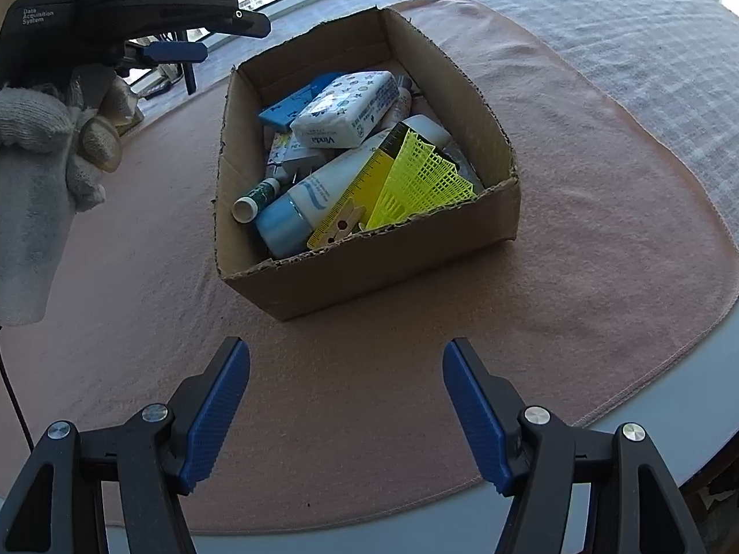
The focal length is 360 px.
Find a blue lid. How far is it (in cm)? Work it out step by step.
Pixel: (280, 223)
Edge pixels: (265, 242), (302, 216)
Apparent size = √((302 − 265)² + (242 − 216)²) = 45 px
Actual size ≈ 2.8 cm
Distance from the camera = focal length × actual size / apparent size = 360 × 2.8 / 45 = 22.4 cm
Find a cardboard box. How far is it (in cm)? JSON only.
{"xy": [372, 39], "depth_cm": 31.8}
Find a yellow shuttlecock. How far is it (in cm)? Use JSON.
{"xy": [424, 182], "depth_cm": 16.7}
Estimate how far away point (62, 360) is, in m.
0.29
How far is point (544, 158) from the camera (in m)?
0.22
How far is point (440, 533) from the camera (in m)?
0.14
